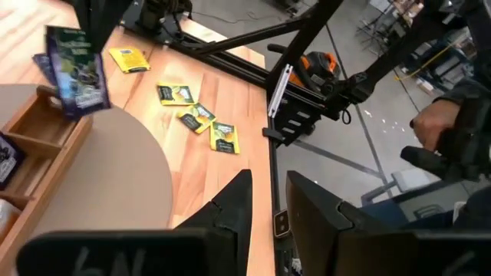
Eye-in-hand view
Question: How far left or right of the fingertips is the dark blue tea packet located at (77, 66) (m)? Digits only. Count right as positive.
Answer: -0.157

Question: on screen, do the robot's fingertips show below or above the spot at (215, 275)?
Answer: above

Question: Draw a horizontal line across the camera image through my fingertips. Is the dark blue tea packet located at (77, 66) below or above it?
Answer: above

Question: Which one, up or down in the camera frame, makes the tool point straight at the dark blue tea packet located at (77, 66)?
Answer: up

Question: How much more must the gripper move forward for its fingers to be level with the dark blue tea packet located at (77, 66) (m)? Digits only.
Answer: 0.124

